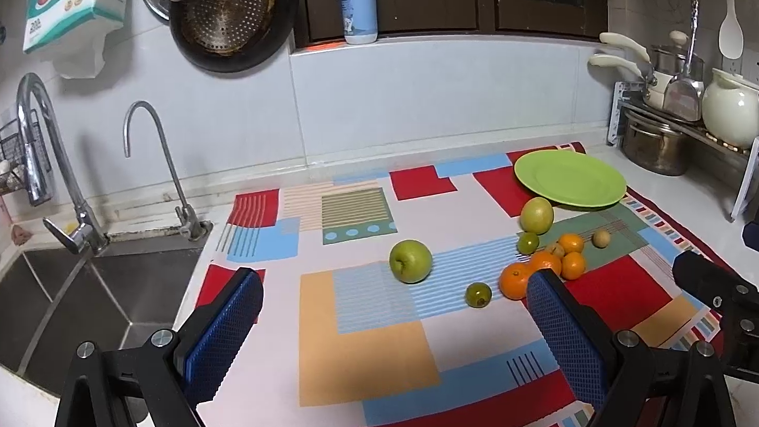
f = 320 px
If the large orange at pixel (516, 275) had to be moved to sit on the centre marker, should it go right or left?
Left
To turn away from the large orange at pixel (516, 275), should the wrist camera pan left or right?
Left
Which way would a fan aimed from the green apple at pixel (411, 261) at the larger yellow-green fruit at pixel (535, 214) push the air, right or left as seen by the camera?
Right
